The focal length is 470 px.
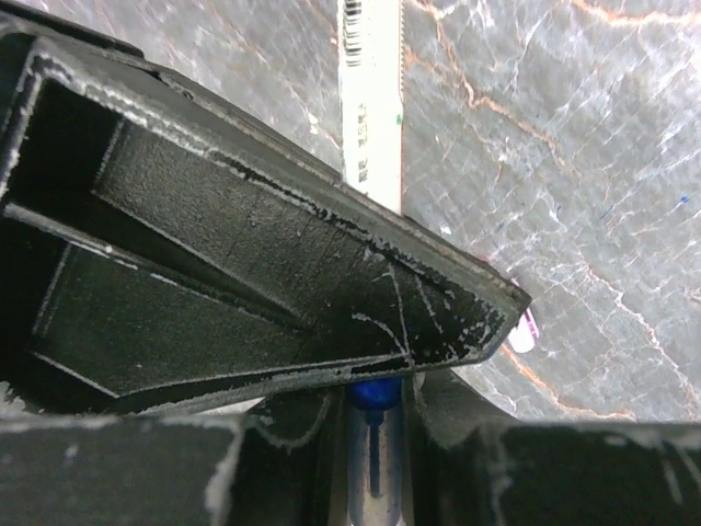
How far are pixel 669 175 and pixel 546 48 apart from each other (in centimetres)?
8.8

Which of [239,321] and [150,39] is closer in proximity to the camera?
[239,321]

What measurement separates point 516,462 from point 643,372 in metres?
0.306

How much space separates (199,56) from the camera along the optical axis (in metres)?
0.319

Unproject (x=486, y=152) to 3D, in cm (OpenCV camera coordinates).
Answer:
(7.7, -6.2, 26.2)

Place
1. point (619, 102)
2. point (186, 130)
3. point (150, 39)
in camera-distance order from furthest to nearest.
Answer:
point (150, 39), point (619, 102), point (186, 130)

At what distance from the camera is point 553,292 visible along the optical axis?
283 millimetres

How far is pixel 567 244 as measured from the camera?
26.5 centimetres

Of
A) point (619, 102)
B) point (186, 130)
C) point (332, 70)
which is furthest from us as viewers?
point (332, 70)

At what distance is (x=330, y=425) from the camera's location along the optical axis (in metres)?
0.068

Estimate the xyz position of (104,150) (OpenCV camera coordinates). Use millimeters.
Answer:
(-40, -18, 80)

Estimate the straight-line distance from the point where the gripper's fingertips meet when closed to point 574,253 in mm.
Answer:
170

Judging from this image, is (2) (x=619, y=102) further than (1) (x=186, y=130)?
Yes

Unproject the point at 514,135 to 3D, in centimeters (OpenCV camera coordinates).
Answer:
(8.9, -6.9, 25.0)

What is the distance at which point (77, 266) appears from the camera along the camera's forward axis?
87 millimetres

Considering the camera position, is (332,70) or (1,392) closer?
(1,392)

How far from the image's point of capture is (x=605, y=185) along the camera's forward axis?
0.241 m

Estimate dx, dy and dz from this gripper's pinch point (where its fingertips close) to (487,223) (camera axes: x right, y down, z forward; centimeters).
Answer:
(7.5, -4.3, 13.2)

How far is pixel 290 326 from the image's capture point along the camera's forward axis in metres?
0.087

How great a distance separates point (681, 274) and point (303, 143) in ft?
0.779

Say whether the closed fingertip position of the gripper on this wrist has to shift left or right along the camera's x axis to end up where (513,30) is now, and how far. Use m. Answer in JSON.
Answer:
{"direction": "right", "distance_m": 0.072}

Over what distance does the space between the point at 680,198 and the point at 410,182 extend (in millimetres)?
146

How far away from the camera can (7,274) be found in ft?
0.255

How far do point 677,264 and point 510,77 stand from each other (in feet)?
0.441

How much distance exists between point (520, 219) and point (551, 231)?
0.019 m

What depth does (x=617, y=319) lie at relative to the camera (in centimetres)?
27.2

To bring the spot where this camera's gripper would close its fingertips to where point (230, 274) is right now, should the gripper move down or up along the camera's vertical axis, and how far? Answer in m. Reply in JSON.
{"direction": "up", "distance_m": 0.017}
